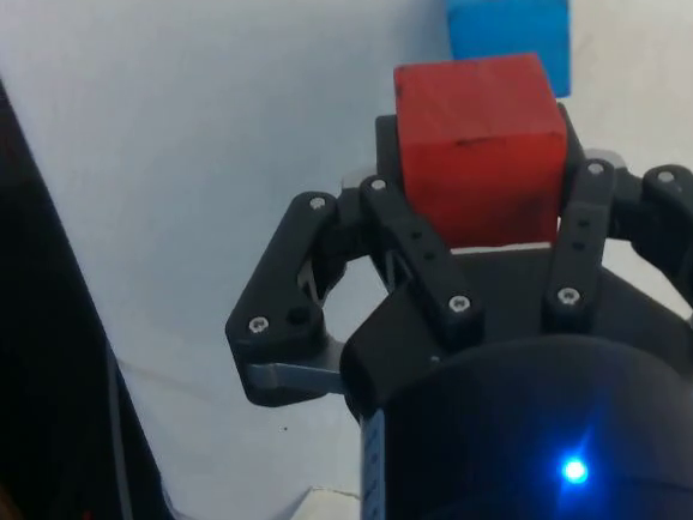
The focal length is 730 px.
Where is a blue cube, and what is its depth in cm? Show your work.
Position in the image: (507, 7)
Endpoints: (448, 23), (570, 21)
Span in the image = sqrt((570 - 448)^2 + (23 - 21)^2) = 122 px
Real span: about 4.9 cm
Distance = focal length * real span / span in the image = 730 * 4.9 / 122 = 29.3 cm
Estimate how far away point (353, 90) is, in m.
0.383
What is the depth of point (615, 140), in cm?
39.2
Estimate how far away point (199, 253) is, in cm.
47.0
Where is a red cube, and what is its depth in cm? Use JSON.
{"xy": [482, 147], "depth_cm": 18.7}
